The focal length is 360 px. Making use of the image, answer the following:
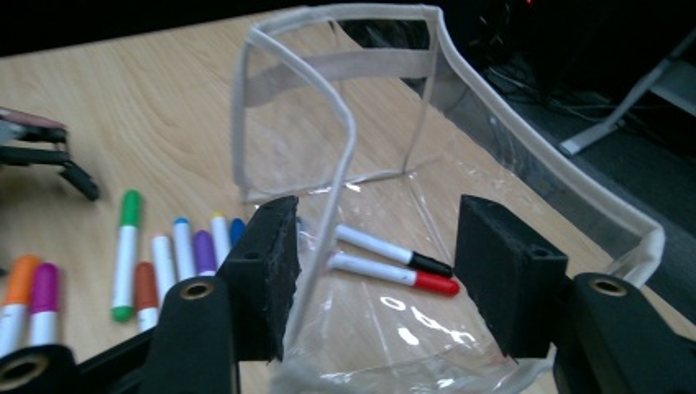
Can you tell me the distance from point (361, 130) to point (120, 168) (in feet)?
0.965

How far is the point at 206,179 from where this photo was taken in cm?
39.9

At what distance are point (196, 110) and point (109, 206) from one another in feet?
0.548

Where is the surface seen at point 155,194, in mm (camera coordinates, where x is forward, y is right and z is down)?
(378, -205, -3)

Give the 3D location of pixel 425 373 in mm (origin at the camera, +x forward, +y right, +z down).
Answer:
(308, 68, 153)

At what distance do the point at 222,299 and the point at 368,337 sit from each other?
0.930ft

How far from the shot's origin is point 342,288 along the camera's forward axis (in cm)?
34.5

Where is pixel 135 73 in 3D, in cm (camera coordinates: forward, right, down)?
(49.4, -29.6, -17.3)

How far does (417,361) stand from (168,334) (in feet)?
0.985

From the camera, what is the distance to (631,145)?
5.501 feet

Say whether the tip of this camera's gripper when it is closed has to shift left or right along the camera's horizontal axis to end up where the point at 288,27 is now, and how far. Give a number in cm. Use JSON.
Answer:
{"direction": "left", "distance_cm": 5.2}

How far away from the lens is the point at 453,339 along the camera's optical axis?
33.2 cm

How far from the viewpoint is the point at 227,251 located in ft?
1.103

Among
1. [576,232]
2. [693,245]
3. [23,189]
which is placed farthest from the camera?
[693,245]

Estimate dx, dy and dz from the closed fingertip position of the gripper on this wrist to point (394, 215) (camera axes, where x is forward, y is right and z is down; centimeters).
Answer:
(29.7, 4.5, 1.5)

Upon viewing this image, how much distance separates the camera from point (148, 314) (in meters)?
0.290

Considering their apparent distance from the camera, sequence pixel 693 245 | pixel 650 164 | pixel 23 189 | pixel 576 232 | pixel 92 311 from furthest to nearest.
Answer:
pixel 650 164 > pixel 693 245 > pixel 576 232 > pixel 23 189 > pixel 92 311

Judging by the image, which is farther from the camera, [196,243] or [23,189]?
[23,189]

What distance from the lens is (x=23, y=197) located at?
35.3cm

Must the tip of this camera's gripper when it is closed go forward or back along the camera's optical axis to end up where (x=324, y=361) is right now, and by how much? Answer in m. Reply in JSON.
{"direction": "forward", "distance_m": 0.190}

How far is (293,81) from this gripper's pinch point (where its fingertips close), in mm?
218

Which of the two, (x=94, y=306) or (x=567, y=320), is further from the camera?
(x=94, y=306)

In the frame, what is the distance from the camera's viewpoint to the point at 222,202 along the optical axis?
15.13 inches

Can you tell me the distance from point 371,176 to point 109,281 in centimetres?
28.8

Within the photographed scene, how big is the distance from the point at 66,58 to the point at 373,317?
1.764 ft

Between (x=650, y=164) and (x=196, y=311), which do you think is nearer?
(x=196, y=311)

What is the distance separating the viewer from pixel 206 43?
56.2cm
